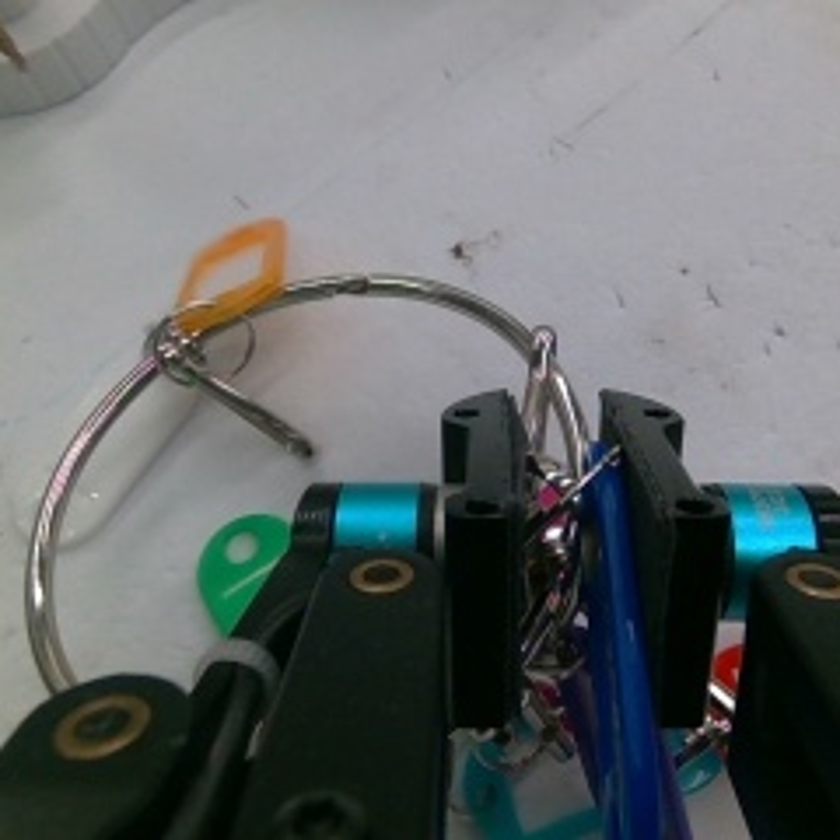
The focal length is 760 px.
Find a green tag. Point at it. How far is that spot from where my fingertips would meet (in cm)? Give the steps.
Where the fingertips would meet: pixel (548, 470), depth ≈ 11.4 cm
Green tag: pixel (250, 544), depth ≈ 15.3 cm
Ahead = object depth − fingertip depth = 15.3 − 11.4 = 3.9 cm
Right of the fingertips ≈ -5.6 cm
Down from the fingertips ≈ 1.8 cm
Straight-line distance = √(ahead² + right² + down²) = √(3.9² + (-5.6)² + 1.8²) = 7.1 cm
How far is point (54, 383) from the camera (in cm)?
17.2
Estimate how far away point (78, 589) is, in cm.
15.3
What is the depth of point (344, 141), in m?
0.20
